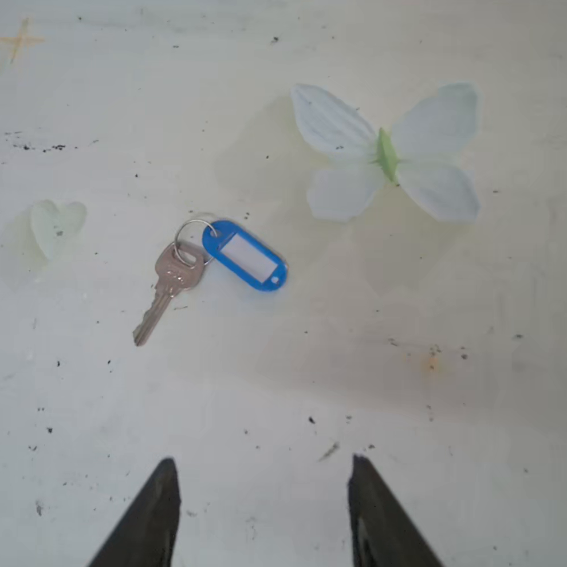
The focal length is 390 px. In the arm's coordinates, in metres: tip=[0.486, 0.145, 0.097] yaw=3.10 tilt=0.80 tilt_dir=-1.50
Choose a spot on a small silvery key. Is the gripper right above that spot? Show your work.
Small silvery key: at (179, 266)
Where the gripper would land: (278, 441)
Gap right in the picture ≈ -0.051 m
Gap up in the picture ≈ 0.080 m
Picture right, in the arm's axes = (cos(yaw), sin(yaw)) = (cos(3.10), sin(3.10)) = (-0.999, 0.042)
Picture up, in the arm's axes = (-sin(yaw), cos(yaw)) = (-0.042, -0.999)
Move = gap right × picture right + gap up × picture up = -0.051 × (-0.999, 0.042) + 0.080 × (-0.042, -0.999) = (0.048, -0.082) m
New position = tip + move = (0.486, 0.145) + (0.048, -0.082) = (0.534, 0.063) m
Distance to move = √(0.048² + (-0.082)²) = 0.095 m
Lined up (within 0.02 m)? 0.095 ≥ 0.02, so no
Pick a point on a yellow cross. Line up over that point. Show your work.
Yellow cross: at (23, 39)
Where the gripper would land: (278, 441)
Gap right in the picture ≈ -0.171 m
Gap up in the picture ≈ 0.235 m
Picture right, in the arm's axes = (cos(yaw), sin(yaw)) = (cos(3.10), sin(3.10)) = (-0.999, 0.042)
Picture up, in the arm's axes = (-sin(yaw), cos(yaw)) = (-0.042, -0.999)
Move = gap right × picture right + gap up × picture up = -0.171 × (-0.999, 0.042) + 0.235 × (-0.042, -0.999) = (0.161, -0.242) m
New position = tip + move = (0.486, 0.145) + (0.161, -0.242) = (0.647, -0.097) m
Distance to move = √(0.161² + (-0.242)²) = 0.291 m
Lined up to begin with (within 0.02 m)? 0.291 ≥ 0.02, so no
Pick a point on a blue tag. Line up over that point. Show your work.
Blue tag: at (233, 247)
Where the gripper would land: (278, 441)
Gap right in the picture ≈ -0.023 m
Gap up in the picture ≈ 0.088 m
Picture right, in the arm's axes = (cos(yaw), sin(yaw)) = (cos(3.10), sin(3.10)) = (-0.999, 0.042)
Picture up, in the arm's axes = (-sin(yaw), cos(yaw)) = (-0.042, -0.999)
Move = gap right × picture right + gap up × picture up = -0.023 × (-0.999, 0.042) + 0.088 × (-0.042, -0.999) = (0.019, -0.089) m
New position = tip + move = (0.486, 0.145) + (0.019, -0.089) = (0.505, 0.056) m
Distance to move = √(0.019² + (-0.089)²) = 0.091 m
Lined up to begin with (within 0.02 m)? 0.091 ≥ 0.02, so no
